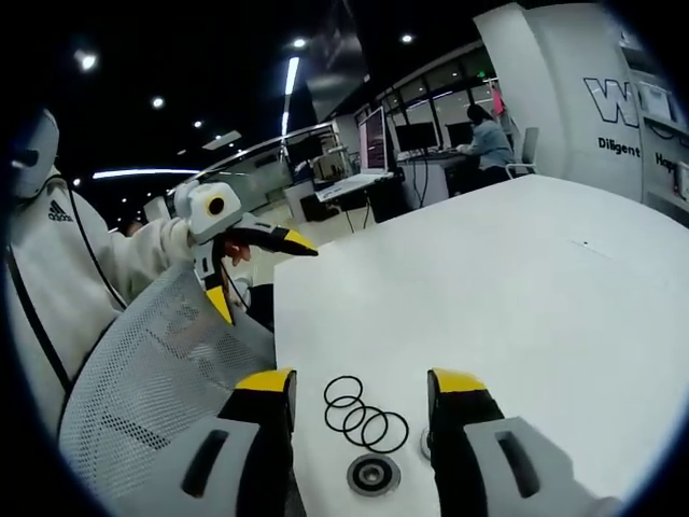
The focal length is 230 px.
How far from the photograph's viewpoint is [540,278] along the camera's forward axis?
10.40 inches

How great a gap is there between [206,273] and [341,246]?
384 millimetres

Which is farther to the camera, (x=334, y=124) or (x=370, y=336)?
(x=334, y=124)

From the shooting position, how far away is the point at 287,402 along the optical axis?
0.081 m

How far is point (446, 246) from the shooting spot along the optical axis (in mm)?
435

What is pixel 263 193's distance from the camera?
4647 millimetres

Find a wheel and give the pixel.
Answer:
(371,474)

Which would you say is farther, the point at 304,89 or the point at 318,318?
the point at 304,89

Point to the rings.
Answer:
(360, 414)

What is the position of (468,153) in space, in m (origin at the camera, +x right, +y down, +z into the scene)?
(1.056, -1.025, 1.740)

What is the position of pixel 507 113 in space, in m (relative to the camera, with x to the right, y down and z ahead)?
(1.567, -1.545, 1.551)

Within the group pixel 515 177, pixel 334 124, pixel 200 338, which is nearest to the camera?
pixel 200 338

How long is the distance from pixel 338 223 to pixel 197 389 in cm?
325.2

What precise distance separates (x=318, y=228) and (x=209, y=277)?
10.673 ft

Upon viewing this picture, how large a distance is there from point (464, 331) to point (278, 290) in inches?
14.68

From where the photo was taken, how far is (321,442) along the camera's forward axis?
170 millimetres

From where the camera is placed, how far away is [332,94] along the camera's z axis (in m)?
0.673

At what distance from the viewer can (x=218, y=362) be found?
0.215 meters

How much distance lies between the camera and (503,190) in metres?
0.665
